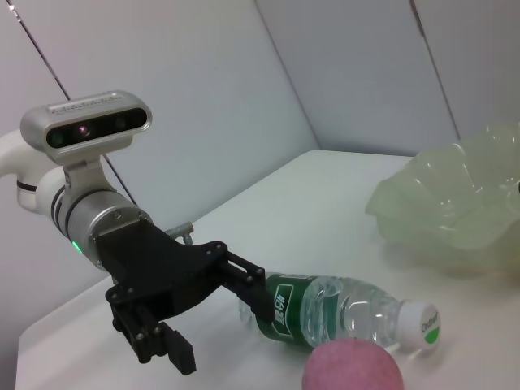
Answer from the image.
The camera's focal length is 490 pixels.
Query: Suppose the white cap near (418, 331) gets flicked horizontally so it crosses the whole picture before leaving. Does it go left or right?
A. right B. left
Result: B
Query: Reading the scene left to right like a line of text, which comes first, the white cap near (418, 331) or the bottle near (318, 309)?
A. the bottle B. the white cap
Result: A
